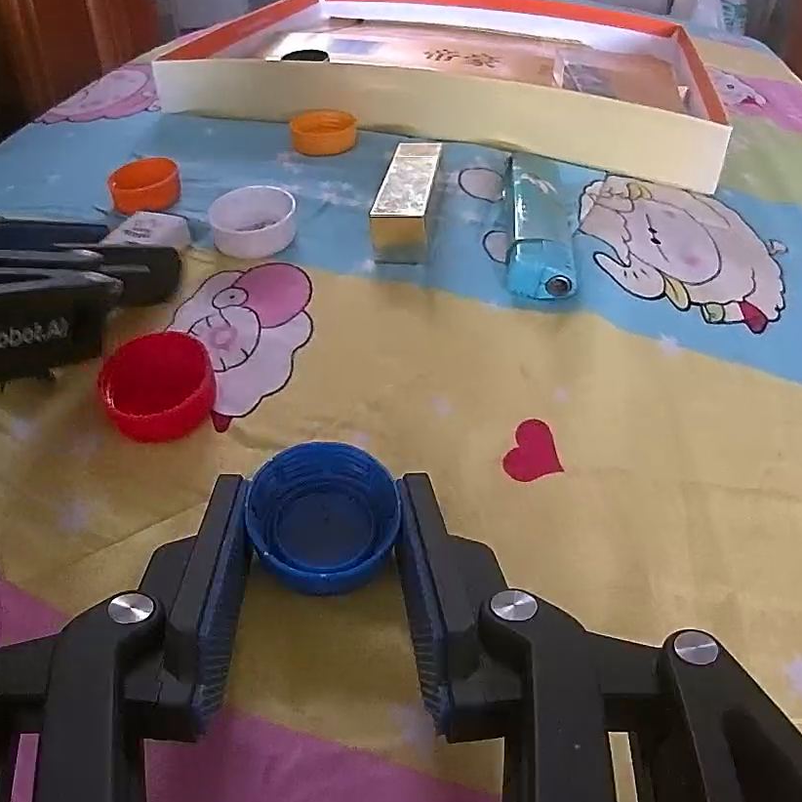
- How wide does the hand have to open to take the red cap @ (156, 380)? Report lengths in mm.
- 30 millimetres
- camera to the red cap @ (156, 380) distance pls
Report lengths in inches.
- 6.2 inches
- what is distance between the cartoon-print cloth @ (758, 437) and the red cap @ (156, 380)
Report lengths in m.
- 0.164 metres
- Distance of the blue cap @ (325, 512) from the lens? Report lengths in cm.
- 11.6 centimetres
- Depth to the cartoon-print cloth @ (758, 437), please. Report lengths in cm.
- 12.9 centimetres
